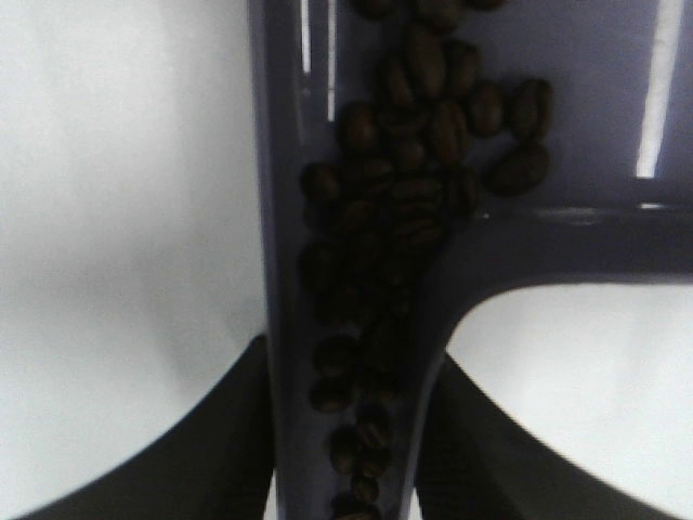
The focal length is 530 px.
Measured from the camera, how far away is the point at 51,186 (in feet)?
0.377

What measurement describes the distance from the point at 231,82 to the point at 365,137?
0.095 ft

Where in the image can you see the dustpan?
[606,107]

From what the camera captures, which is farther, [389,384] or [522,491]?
[389,384]

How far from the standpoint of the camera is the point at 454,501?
3.27 inches

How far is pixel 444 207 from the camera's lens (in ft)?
0.380

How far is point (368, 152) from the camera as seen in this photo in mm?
111

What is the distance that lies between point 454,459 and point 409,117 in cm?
6.3

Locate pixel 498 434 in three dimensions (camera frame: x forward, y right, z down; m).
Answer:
(0.080, 0.023, 0.030)

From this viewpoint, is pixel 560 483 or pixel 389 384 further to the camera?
pixel 389 384

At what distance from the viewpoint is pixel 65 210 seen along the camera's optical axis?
117 millimetres

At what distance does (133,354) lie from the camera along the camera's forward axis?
0.441ft

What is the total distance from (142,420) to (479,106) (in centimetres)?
11.6

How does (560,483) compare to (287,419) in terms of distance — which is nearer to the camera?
(560,483)

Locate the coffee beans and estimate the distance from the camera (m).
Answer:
[401,217], 0.115 m

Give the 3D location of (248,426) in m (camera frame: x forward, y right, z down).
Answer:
(0.087, -0.016, 0.031)

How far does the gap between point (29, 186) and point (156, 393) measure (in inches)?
2.38

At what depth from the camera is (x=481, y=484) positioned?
69 mm

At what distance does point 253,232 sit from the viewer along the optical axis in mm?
121
